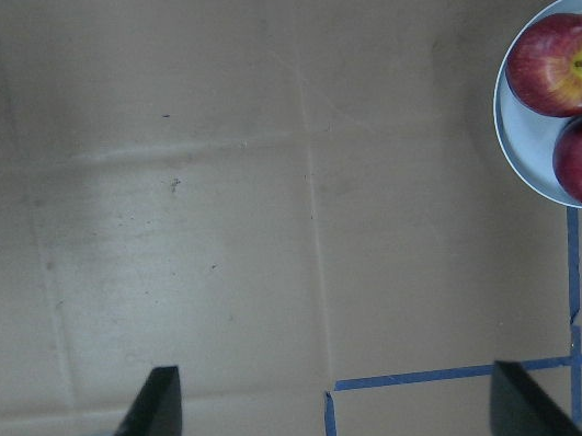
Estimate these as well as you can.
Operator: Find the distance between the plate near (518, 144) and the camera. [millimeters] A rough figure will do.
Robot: 442mm
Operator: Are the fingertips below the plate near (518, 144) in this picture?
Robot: yes
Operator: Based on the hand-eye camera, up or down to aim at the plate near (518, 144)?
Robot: up
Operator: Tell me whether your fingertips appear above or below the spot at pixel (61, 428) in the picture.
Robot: above
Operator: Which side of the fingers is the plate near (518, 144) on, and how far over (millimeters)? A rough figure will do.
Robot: right: 182mm
